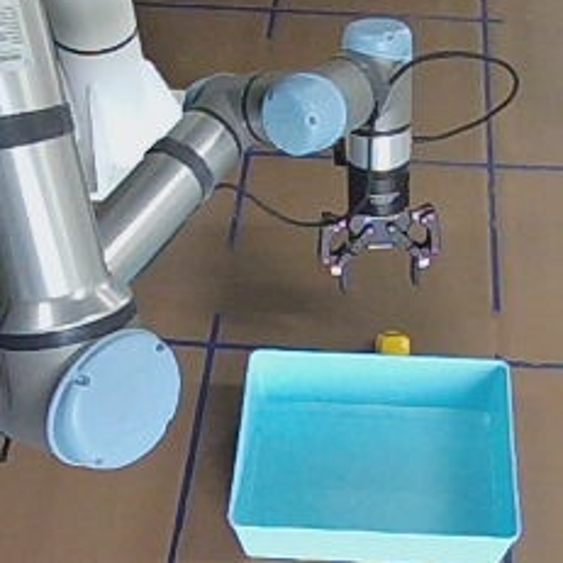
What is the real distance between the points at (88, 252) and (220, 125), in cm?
32.2
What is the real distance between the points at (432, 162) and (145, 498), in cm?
73.2
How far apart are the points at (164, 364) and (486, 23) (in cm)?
124.2
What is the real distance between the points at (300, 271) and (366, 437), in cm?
30.9
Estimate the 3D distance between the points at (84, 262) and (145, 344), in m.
0.078
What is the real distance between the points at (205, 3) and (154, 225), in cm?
99.3
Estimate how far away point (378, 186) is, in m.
1.017
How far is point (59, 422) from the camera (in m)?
0.692
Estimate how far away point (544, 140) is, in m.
1.508
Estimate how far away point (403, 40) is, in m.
0.946
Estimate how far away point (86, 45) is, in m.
1.270
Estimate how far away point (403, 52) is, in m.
0.951
